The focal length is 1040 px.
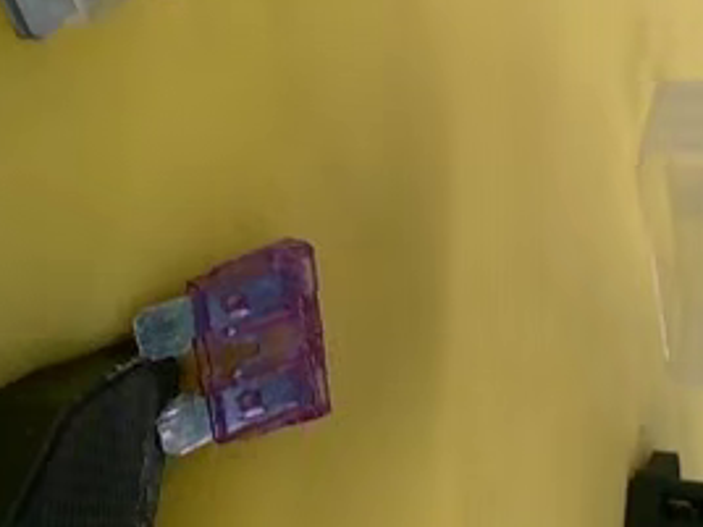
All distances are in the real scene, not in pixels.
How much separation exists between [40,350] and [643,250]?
0.696 feet

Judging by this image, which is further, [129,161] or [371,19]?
[371,19]

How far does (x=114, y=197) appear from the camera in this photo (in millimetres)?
85

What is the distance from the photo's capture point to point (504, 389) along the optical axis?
0.537ft

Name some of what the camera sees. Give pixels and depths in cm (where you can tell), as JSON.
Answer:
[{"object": "clear cover", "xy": [701, 226]}, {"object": "purple fuse", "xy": [258, 376], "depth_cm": 9.3}]

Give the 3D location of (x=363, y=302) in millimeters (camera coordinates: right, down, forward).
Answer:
(1, 5, 120)

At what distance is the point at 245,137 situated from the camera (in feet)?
0.33

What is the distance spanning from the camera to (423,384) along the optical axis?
0.14m

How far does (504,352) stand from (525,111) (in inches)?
1.64

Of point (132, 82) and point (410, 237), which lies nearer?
point (132, 82)

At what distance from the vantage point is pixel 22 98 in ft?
0.25

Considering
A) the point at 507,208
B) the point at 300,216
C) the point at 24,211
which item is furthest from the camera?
the point at 507,208

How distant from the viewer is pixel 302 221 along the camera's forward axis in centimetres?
10.9

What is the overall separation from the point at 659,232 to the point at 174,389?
205 millimetres

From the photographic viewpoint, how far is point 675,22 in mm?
303

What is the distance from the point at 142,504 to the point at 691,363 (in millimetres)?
246

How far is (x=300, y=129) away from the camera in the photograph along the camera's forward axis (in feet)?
0.36

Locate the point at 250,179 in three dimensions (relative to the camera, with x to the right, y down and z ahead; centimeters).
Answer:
(-1.0, -0.8, 10.1)
